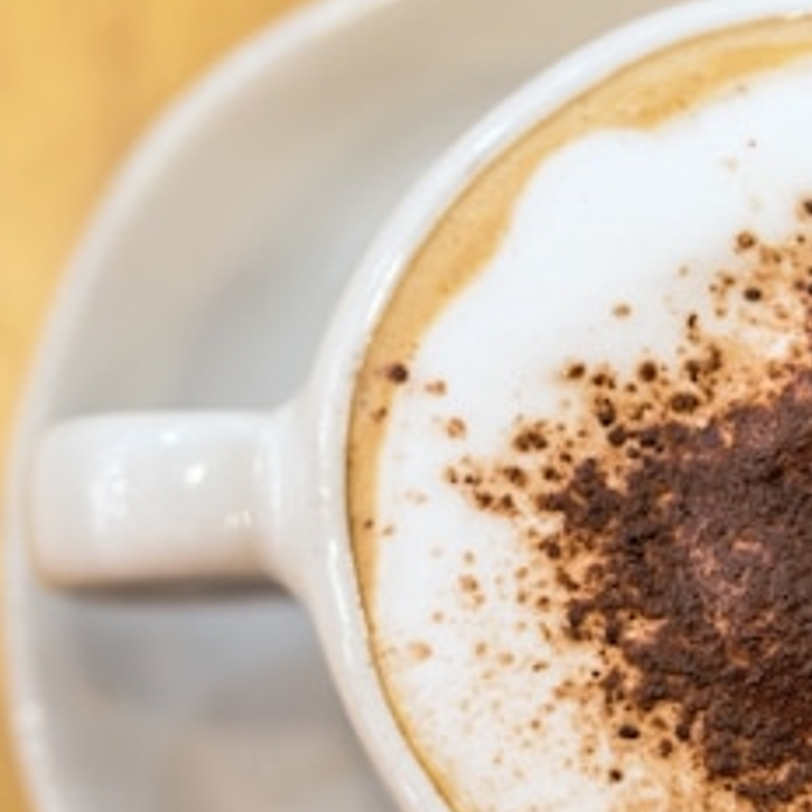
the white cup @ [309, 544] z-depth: 26 centimetres
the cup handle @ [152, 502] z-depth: 27 centimetres
